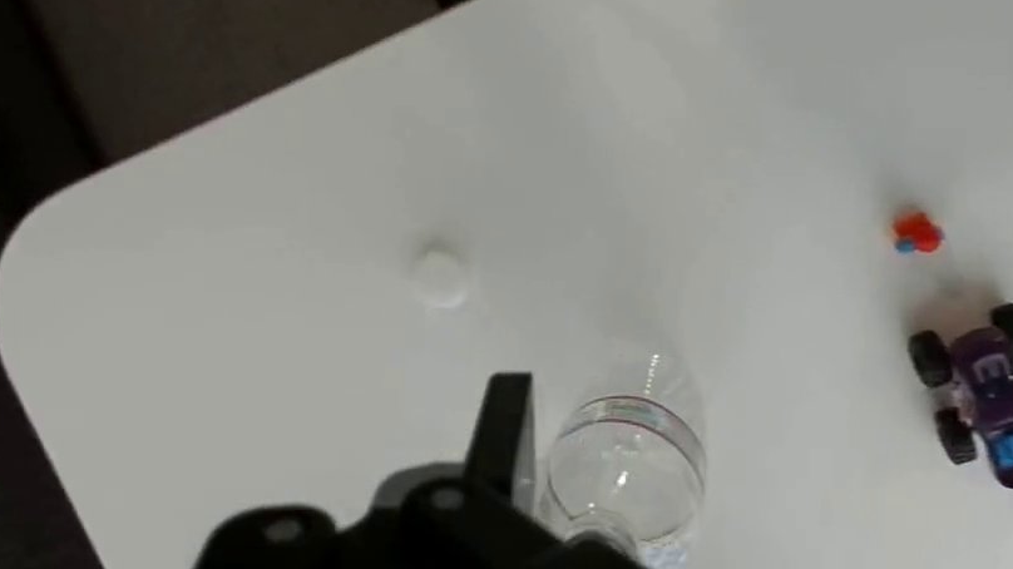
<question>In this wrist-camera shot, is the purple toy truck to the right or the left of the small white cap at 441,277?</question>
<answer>right</answer>
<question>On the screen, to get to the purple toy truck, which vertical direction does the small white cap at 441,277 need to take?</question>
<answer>down</answer>
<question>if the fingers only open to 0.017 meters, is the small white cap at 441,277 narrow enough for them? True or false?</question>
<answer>false</answer>
